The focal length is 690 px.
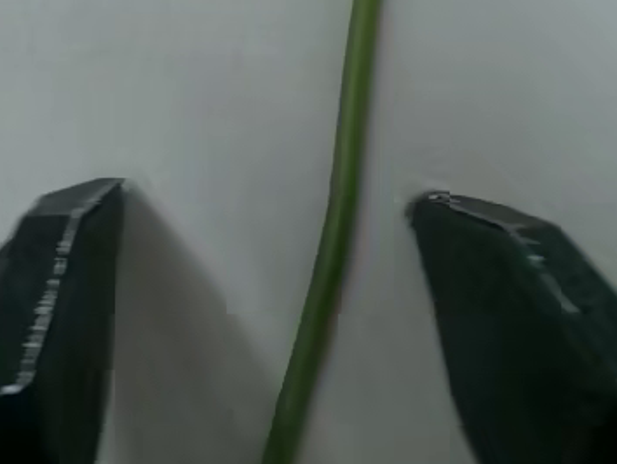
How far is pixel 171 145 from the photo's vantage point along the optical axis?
0.106 m

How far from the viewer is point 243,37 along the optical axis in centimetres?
11.1

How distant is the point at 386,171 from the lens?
107 mm

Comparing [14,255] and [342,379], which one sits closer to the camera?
[14,255]

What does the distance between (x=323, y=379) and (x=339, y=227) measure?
0.022m

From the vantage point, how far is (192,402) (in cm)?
9.7

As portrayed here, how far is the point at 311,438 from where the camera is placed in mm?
98

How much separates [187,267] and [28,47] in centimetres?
4.7

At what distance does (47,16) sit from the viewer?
0.110m

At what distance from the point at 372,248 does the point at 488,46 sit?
0.039 meters

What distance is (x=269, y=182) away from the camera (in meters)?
0.105

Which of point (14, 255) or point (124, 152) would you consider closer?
point (14, 255)

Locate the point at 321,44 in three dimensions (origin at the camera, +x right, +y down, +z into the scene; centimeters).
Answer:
(0.2, -3.0, 11.1)

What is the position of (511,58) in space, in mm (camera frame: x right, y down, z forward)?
(33, -28, 114)

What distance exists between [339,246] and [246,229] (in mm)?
14

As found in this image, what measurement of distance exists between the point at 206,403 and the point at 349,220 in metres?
0.033

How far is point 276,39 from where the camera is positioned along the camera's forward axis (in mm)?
111

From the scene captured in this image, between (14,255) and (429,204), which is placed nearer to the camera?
(14,255)

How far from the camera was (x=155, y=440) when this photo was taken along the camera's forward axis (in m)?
0.096

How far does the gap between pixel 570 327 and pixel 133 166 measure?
6.6cm

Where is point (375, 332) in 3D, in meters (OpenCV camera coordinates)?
(0.009, 0.014, 0.102)
